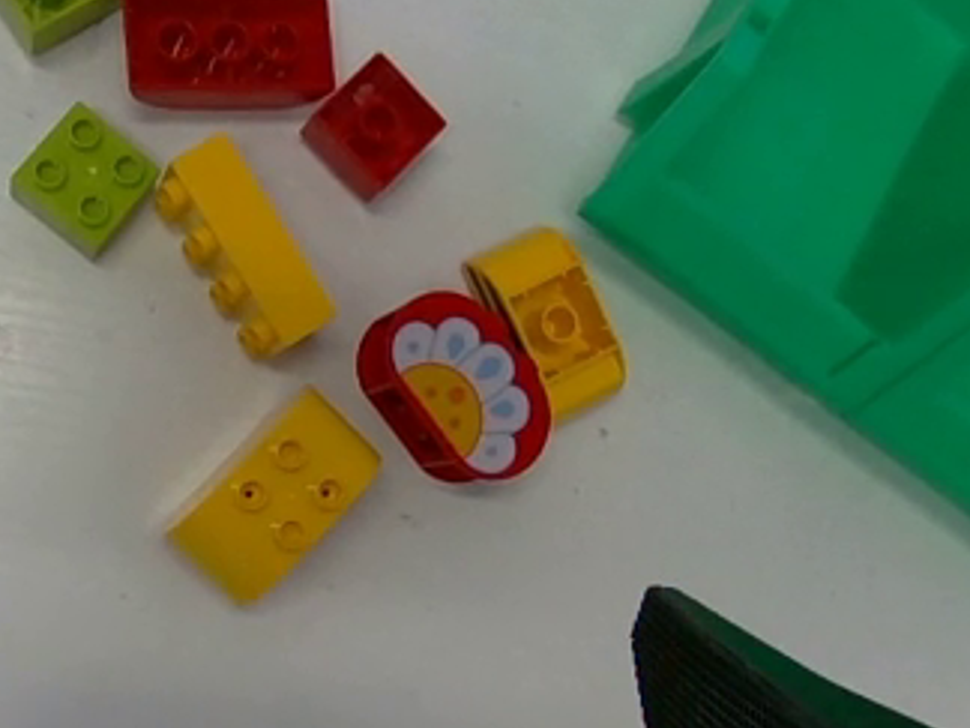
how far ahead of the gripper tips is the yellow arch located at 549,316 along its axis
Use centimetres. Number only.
20.3
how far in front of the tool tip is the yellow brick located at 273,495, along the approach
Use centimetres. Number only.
12.3
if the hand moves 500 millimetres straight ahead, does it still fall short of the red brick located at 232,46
no
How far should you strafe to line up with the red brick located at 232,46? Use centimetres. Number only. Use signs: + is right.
-3.1
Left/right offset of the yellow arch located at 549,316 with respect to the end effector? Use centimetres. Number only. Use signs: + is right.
7.1
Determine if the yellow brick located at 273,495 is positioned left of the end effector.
yes
